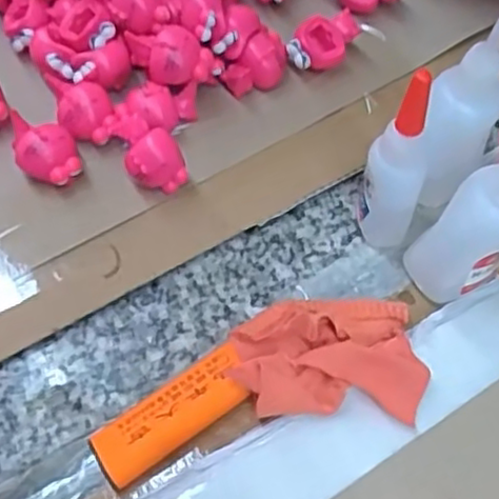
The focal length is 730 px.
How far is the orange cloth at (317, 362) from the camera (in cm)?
28.0
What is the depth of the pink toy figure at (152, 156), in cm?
31.6
